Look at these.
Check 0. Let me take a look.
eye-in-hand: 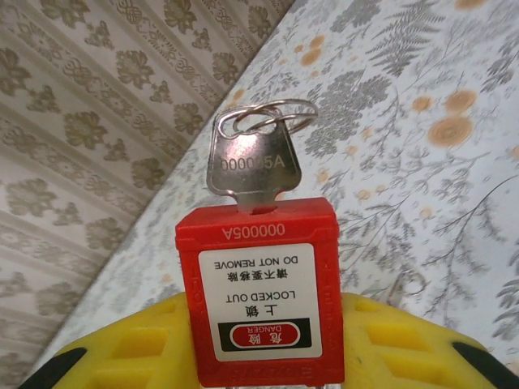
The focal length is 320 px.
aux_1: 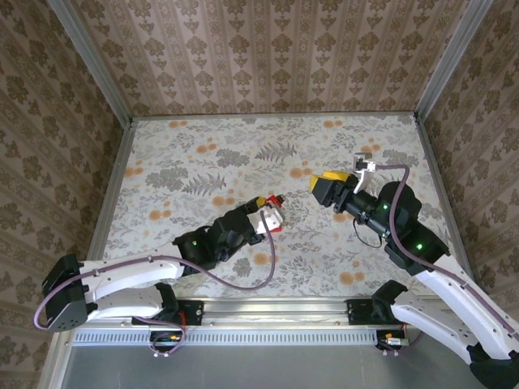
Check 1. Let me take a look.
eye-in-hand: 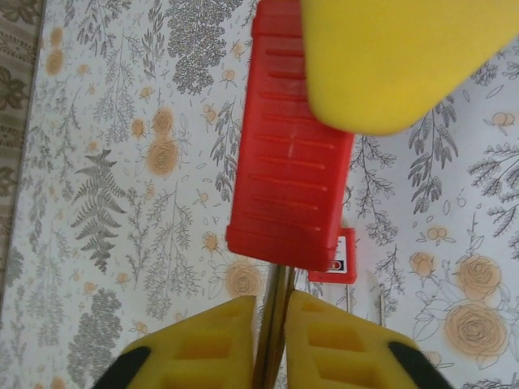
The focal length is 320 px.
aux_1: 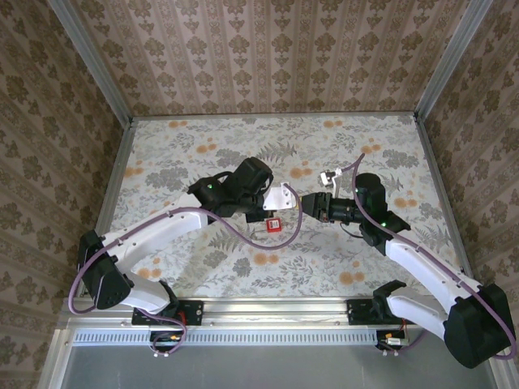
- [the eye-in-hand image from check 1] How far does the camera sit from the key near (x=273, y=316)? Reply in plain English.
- Roughly 8.2 cm.
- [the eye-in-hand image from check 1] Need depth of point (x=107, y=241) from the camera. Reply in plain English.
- The camera is 39.3 cm from point (x=107, y=241).
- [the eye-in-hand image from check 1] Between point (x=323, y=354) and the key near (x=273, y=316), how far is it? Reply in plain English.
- I'd say 2.3 cm.
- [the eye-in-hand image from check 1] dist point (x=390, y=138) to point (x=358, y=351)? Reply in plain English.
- Roughly 23.5 cm in a straight line.
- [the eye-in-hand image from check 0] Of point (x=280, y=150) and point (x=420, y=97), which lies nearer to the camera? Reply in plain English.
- Point (x=280, y=150), it seems.
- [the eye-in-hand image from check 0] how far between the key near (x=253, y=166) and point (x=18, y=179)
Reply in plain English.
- Best guess: 56.8 cm.
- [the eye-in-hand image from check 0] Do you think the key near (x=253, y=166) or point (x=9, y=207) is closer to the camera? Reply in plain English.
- the key near (x=253, y=166)
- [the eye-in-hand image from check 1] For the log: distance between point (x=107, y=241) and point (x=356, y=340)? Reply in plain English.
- About 38.8 cm.
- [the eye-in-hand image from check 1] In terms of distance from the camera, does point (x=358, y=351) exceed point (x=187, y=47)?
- No
